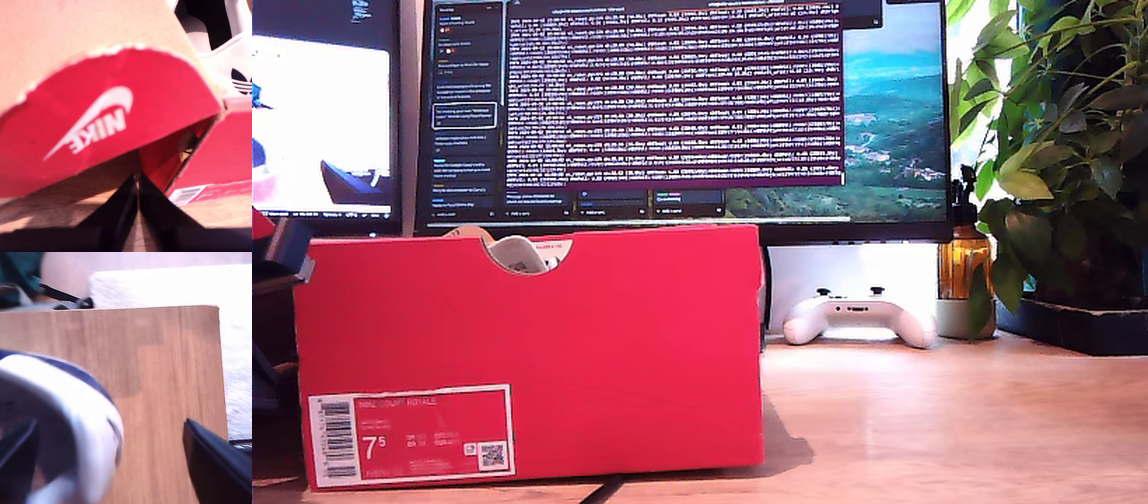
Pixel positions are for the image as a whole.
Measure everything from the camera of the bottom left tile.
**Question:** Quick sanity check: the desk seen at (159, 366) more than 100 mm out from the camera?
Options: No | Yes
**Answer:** Yes

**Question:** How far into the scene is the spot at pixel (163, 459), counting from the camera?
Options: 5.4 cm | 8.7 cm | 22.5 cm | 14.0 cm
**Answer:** 22.5 cm

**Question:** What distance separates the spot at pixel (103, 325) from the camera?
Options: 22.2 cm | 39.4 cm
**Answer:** 22.2 cm

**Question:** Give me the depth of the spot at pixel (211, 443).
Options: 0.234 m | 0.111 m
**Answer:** 0.111 m

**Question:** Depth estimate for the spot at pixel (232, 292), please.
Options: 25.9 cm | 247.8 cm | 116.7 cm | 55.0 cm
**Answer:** 55.0 cm

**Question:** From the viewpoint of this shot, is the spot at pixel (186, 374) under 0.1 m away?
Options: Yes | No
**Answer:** No

